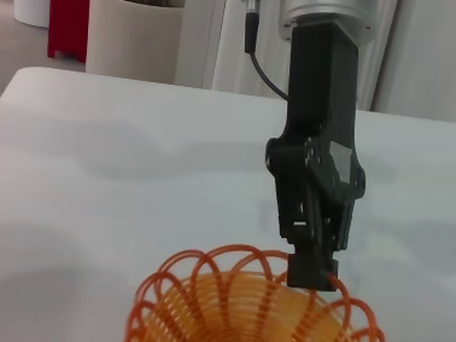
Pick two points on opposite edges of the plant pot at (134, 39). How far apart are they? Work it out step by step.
Physical span ≈ 27.9 cm
Edge pixels: (89, 26), (180, 37)
Span in the image = √((180 − 89)² + (37 − 26)²) = 92 px
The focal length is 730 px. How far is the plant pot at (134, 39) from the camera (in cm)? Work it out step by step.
Depth = focal length × physical span ÷ span in the image = 730 × 27.9 ÷ 92 = 221.4 cm
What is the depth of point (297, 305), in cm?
41.1
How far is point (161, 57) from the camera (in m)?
2.177
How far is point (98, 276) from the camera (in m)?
0.453
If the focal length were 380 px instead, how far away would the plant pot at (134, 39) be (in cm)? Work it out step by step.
Depth = focal length × physical span ÷ span in the image = 380 × 27.9 ÷ 92 = 115.2 cm
